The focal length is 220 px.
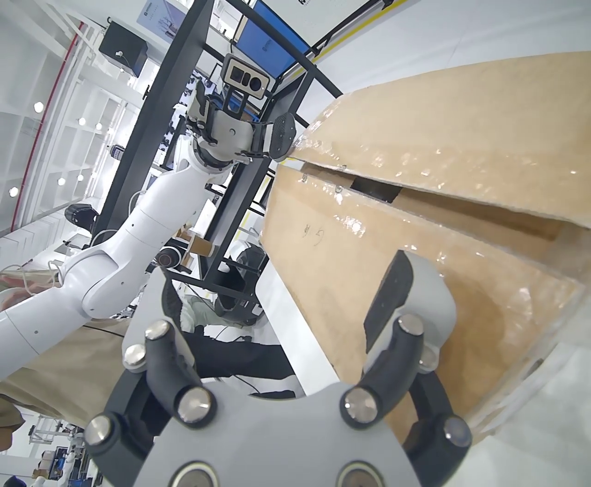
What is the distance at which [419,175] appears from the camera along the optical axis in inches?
5.48

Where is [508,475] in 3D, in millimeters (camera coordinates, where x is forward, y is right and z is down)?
(161, 189, 191)

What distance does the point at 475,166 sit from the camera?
4.50 inches

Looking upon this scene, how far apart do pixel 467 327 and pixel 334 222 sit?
0.122m

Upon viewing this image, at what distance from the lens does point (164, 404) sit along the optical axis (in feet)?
0.201

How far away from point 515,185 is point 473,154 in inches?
1.27

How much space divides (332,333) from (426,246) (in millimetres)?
92

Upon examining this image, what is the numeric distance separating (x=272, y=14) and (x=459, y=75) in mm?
3465

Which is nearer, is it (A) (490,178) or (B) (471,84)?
(A) (490,178)

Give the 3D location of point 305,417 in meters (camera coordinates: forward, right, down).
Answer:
(0.053, 0.004, 0.041)

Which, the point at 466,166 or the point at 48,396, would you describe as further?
the point at 48,396

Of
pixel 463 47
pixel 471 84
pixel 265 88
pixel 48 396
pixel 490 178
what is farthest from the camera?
pixel 463 47

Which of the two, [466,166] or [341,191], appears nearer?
[466,166]

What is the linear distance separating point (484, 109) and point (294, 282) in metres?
0.201

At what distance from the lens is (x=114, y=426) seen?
0.197ft

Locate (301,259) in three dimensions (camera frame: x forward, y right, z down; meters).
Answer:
(0.231, 0.013, 0.013)

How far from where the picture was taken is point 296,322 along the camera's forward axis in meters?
0.466

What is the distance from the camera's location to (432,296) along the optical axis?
3.10 inches

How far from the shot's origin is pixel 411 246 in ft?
0.415

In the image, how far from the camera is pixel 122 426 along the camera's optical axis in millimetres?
61

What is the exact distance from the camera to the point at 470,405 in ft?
0.275

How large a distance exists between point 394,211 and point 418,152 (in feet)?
0.160

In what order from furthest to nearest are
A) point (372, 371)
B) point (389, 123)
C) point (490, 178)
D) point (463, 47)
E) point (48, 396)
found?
point (463, 47) > point (48, 396) > point (389, 123) > point (490, 178) > point (372, 371)
